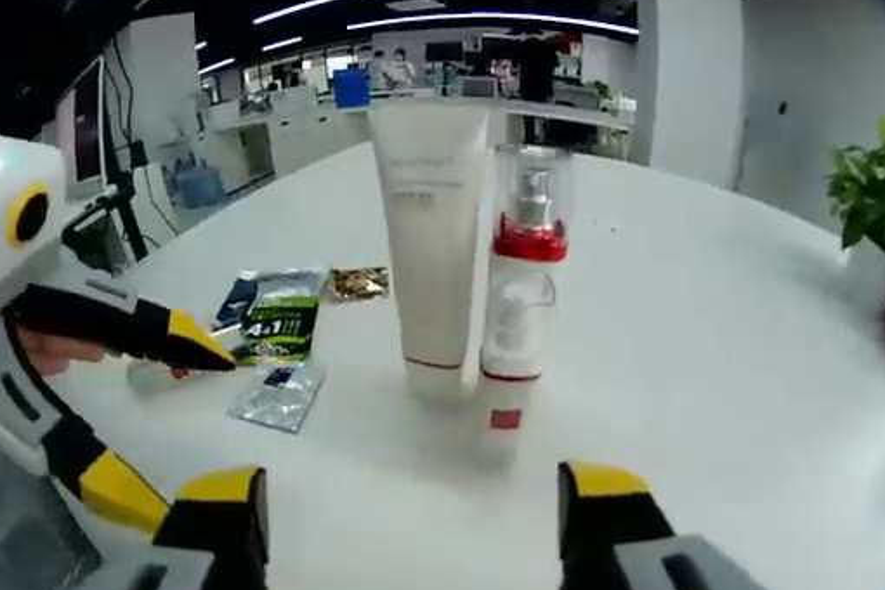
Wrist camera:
camera frame: the location of the white tube at (x=429, y=148) relative to the red-collared pump bottle at (x=533, y=174), as left/right, up/down, forward/back distances? Answer in centimeters.
Answer:
5 centimetres to the left, 1 centimetre up and 1 centimetre forward
Is the red-collared pump bottle too wide to fit between gripper fingers opened all the way to 5.7 centimetres? Answer yes or no.
Answer:
no
